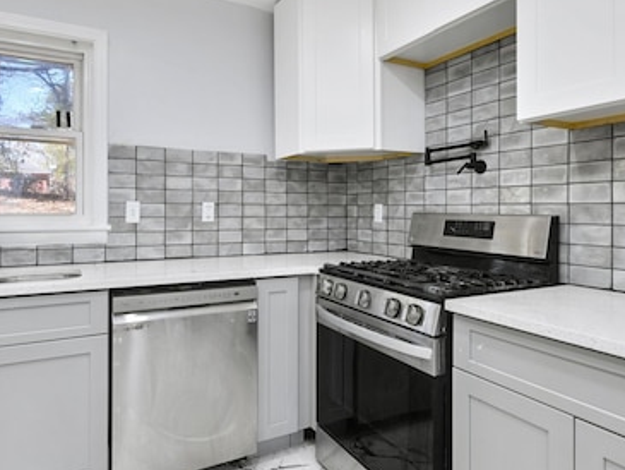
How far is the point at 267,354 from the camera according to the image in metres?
2.16

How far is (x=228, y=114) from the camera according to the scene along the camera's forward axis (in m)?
2.66

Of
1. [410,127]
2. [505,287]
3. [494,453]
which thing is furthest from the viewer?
[410,127]

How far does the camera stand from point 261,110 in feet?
9.05

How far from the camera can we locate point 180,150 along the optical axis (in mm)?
2526

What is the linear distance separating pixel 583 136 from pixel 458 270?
73cm

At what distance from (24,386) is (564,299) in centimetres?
194

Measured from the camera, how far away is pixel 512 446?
133cm

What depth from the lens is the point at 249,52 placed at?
8.87 ft

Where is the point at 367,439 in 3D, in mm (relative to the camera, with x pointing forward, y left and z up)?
(1856, -217, -814)

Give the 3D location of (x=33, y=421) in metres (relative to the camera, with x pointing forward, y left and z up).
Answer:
(1.70, 1.05, -0.69)

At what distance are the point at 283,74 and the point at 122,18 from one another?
0.91 metres

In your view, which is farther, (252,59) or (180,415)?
(252,59)

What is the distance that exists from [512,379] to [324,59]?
178cm

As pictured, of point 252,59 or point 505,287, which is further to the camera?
point 252,59

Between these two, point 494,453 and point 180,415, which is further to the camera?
point 180,415

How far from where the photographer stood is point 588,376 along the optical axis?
1142 millimetres

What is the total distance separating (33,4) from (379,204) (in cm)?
213

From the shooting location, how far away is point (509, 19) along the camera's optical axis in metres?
1.84

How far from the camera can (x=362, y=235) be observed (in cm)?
294

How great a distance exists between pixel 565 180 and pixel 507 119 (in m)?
0.39

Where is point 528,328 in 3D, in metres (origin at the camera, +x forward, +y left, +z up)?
(1.24, -0.58, -0.25)

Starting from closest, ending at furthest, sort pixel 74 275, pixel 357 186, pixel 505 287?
pixel 505 287
pixel 74 275
pixel 357 186
